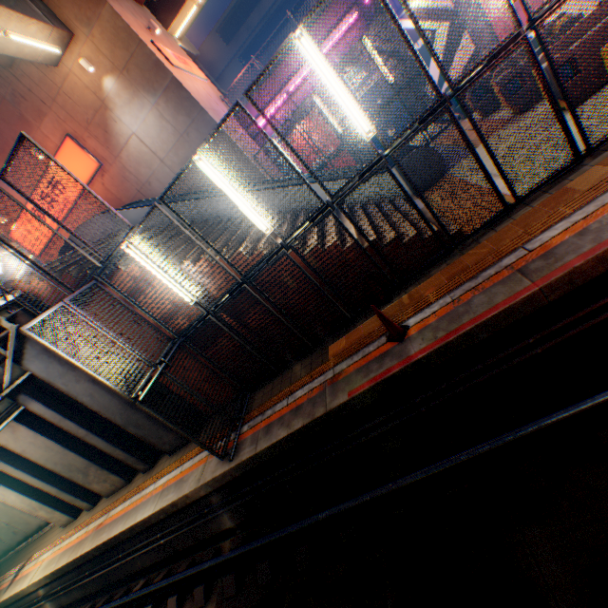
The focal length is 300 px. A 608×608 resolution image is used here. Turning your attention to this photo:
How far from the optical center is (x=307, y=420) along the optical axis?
605 cm

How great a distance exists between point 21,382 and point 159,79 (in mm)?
12077

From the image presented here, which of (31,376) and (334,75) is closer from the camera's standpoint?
(334,75)

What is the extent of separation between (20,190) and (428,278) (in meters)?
8.60

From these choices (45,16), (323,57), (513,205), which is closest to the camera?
(323,57)

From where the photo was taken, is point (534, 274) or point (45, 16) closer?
point (534, 274)

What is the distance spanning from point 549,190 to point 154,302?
881cm

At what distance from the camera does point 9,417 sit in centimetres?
880

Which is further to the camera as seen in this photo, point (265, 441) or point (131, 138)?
point (131, 138)

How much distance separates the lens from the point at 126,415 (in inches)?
352

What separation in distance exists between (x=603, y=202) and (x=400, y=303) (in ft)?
11.4

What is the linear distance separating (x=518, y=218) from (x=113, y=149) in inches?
623

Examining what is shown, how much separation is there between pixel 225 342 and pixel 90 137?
12535 millimetres

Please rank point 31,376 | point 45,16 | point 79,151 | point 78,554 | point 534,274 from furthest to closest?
point 79,151
point 45,16
point 78,554
point 31,376
point 534,274

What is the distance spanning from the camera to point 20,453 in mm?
10148

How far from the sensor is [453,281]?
577 cm

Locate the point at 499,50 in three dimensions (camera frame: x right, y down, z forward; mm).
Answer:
(3108, -4031, 4840)

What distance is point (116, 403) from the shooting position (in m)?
8.70

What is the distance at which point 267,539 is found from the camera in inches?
230

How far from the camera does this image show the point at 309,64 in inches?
195

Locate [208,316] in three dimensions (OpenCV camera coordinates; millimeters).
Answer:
(-2342, 315, 7457)

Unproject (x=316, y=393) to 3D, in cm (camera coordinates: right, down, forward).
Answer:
(27, 190, 645)

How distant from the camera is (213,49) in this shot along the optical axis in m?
31.5
